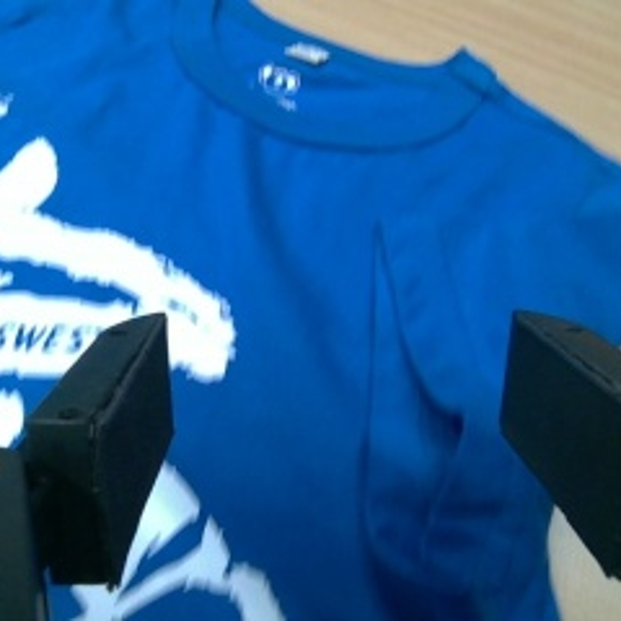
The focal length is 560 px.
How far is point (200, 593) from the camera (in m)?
0.119
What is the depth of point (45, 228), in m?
0.171
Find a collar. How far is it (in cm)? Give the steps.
Location: (345, 99)
Edge pixels: (174, 46), (463, 119)
Span in the image = √((463 − 174)² + (119 − 46)²) = 298 px
Actual span ≈ 11.7 cm
Distance = focal length × actual span / span in the image = 560 × 11.7 / 298 = 22.0 cm
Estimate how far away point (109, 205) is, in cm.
17.8
